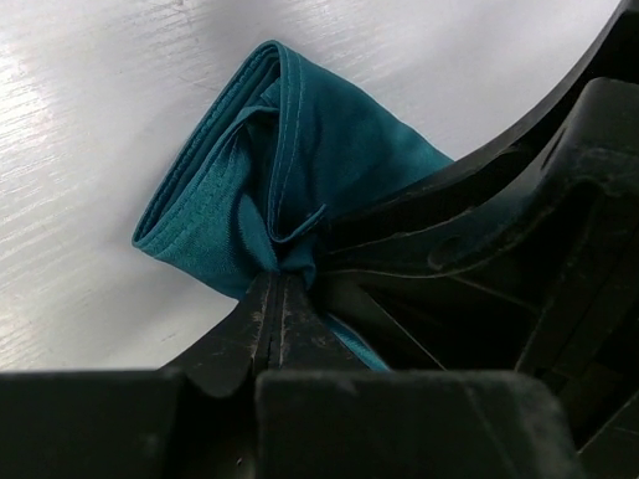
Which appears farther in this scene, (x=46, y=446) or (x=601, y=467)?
(x=601, y=467)

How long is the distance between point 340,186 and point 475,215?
70 millimetres

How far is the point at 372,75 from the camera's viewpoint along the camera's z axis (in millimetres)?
178

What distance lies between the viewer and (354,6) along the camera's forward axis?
0.551ft

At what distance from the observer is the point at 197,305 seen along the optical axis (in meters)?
0.174

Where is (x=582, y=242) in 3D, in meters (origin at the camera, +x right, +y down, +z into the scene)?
(0.038, 0.000, 0.070)

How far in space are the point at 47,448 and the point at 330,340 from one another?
2.54 inches

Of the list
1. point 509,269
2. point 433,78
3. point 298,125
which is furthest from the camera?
point 433,78

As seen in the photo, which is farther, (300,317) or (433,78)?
(433,78)

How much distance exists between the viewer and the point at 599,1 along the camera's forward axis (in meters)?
0.214

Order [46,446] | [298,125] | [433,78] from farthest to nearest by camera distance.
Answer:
[433,78] → [298,125] → [46,446]

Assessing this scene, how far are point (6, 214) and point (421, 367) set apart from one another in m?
0.129

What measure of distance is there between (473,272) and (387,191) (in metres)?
0.088

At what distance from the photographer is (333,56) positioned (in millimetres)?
170

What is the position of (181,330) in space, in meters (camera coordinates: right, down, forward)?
(-0.050, 0.033, 0.174)

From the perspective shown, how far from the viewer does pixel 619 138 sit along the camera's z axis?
0.214 ft

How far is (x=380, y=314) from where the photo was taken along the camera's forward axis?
134 millimetres

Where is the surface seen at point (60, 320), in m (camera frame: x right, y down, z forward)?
(-0.085, 0.027, 0.155)

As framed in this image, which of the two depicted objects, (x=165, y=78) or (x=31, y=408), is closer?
(x=31, y=408)

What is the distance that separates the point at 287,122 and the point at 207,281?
5.5 centimetres

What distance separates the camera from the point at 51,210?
145 millimetres

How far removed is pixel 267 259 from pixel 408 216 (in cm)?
4.5

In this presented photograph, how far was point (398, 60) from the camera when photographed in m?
0.181
